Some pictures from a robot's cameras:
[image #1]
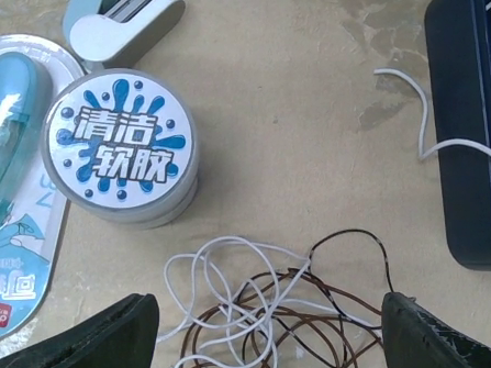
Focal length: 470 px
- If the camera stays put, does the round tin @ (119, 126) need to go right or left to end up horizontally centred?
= right
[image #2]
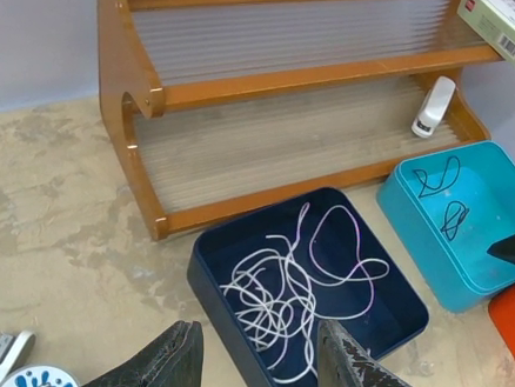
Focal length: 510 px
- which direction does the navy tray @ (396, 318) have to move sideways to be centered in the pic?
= left
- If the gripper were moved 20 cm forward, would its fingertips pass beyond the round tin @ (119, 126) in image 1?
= Yes
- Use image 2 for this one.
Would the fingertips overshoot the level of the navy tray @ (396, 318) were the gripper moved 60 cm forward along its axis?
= Yes
